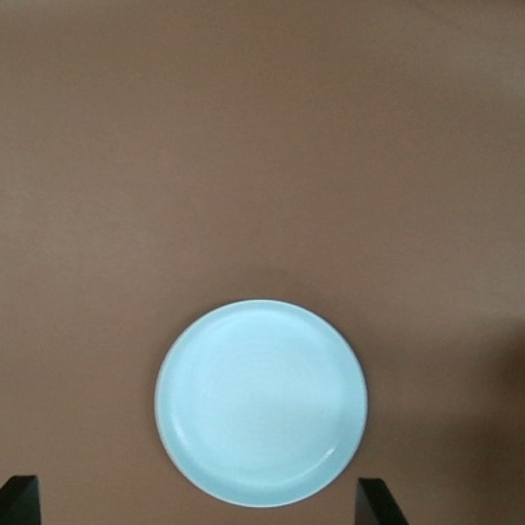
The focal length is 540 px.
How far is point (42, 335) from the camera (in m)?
0.499
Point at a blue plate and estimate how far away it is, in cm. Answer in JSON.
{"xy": [261, 397], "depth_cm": 49.1}
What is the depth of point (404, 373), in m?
0.491
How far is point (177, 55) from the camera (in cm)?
48.9
